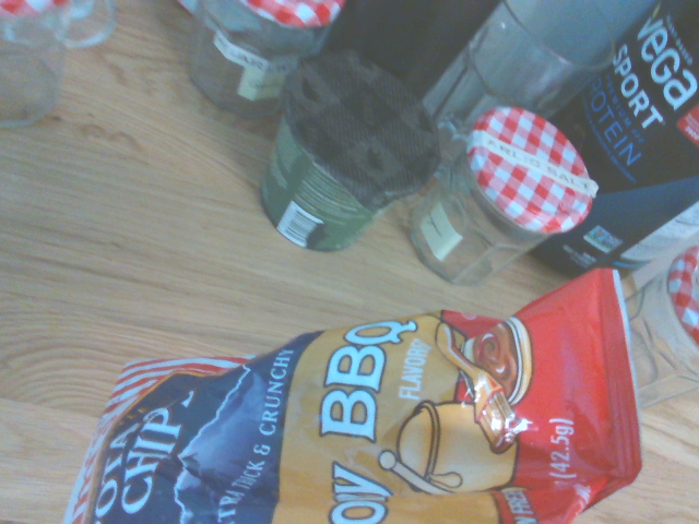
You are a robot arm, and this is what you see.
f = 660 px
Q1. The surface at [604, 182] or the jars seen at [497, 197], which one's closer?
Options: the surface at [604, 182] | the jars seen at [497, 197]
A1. the jars seen at [497, 197]

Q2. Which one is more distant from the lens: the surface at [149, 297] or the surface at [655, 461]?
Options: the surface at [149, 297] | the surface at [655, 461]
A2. the surface at [655, 461]

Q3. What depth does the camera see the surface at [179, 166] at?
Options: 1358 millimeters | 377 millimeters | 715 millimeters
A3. 377 millimeters

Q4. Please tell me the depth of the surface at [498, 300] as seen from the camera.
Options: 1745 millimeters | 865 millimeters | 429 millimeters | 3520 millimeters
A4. 429 millimeters

